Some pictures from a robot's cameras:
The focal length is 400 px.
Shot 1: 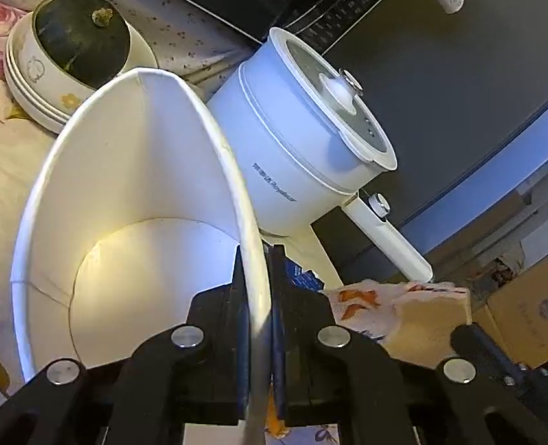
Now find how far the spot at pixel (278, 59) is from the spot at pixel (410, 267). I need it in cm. Roughly 37 centimetres in a straight line.
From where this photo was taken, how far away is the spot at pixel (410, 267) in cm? Around 59 centimetres.
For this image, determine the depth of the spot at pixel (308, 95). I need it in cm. The depth is 39 centimetres.
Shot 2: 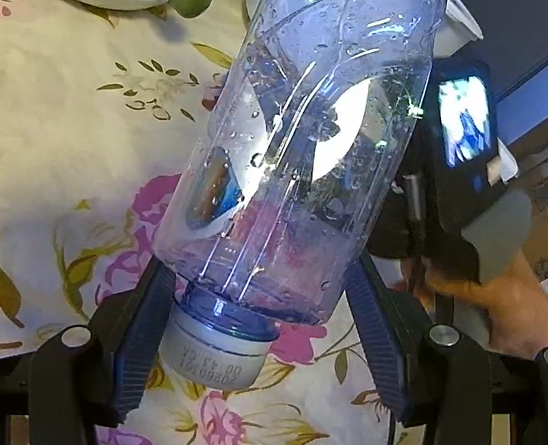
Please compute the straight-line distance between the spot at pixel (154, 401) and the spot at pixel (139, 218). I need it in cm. 11 centimetres
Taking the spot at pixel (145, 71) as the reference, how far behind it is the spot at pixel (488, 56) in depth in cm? Estimated 23 centimetres.
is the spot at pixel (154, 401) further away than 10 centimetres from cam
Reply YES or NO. YES
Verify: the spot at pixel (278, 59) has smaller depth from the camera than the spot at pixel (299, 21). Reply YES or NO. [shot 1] YES
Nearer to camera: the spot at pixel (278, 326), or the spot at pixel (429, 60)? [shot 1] The nearer one is the spot at pixel (278, 326).
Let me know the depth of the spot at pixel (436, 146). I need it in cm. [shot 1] I'd estimate 64 centimetres.
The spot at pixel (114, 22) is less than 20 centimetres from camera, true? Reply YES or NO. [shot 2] NO
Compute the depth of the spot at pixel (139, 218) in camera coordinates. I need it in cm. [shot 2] 23 centimetres from the camera.
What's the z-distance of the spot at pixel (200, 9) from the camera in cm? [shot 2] The depth is 26 centimetres.
